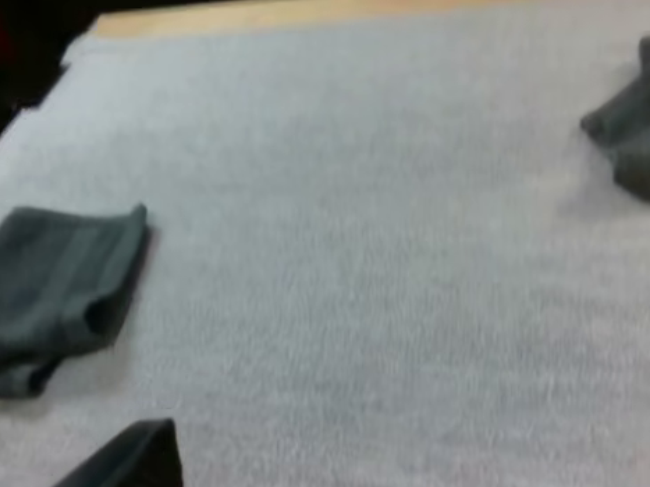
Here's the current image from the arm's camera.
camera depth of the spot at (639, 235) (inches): 20.4
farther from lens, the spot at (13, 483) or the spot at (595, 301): spot at (13, 483)
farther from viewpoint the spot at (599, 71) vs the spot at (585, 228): spot at (599, 71)
